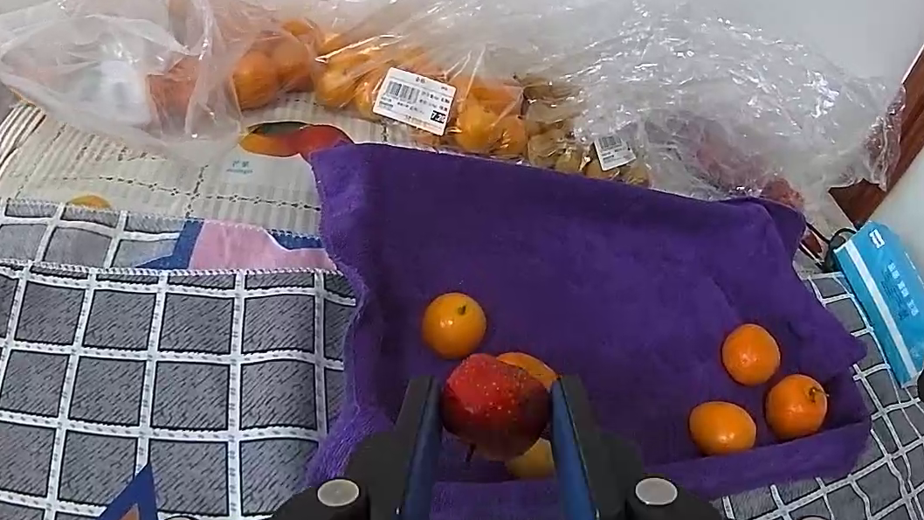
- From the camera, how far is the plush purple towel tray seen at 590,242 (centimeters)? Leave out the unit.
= 36.2
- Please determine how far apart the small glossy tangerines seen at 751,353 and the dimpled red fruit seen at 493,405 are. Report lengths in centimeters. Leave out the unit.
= 25.5
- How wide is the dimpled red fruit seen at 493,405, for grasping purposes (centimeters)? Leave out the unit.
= 2.4
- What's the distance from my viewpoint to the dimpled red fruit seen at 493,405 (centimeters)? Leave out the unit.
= 11.0
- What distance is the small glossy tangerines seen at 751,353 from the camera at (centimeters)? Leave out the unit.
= 30.5
